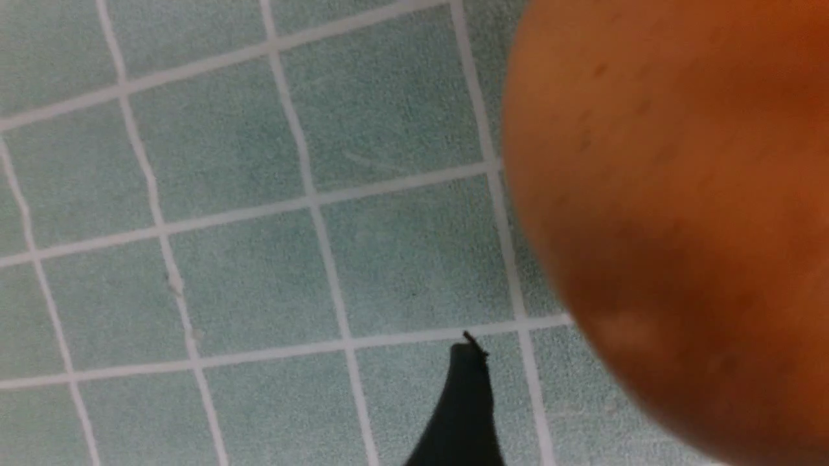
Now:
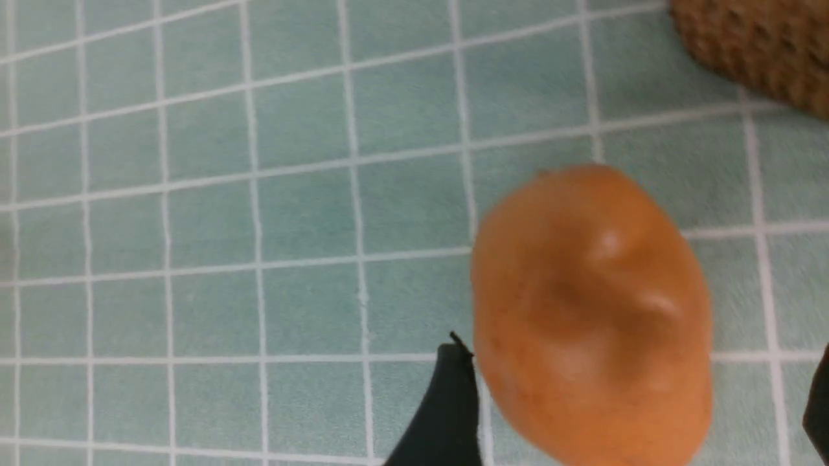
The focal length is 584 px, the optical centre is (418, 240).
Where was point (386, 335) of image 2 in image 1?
[217, 331]
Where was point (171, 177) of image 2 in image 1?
out of view
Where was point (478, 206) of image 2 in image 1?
[307, 135]
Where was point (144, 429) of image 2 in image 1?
out of view
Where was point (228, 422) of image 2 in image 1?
[50, 458]
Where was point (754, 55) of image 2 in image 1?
out of view
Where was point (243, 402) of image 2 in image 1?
[61, 433]
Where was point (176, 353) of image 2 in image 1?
out of view
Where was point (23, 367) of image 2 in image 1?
out of view
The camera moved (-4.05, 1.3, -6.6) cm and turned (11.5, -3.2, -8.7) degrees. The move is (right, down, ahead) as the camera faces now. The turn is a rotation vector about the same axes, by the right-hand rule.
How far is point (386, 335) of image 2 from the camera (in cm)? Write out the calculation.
Same point in image 1: (217, 331)
Lens distortion: small
Corrected for the turn = (217, 331) rotated by (-11.5, 3.2, 8.7) degrees = (223, 422)
Shift in x = 223 - 386 = -163 px
Pixels from centre = 223 - 418 = -195 px
Depth = (focal length · move right - pixels from centre · move ahead) / shift = (584 · (-4.05) - (-195) · (-6.6)) / (-163) = (-2365.2 - 1287) / (-163) = -3652.2 / (-163) = 22.4 cm
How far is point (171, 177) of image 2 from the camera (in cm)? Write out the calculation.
Same point in image 1: out of view, so can't triangulate
Depth ≈ 26.4 cm
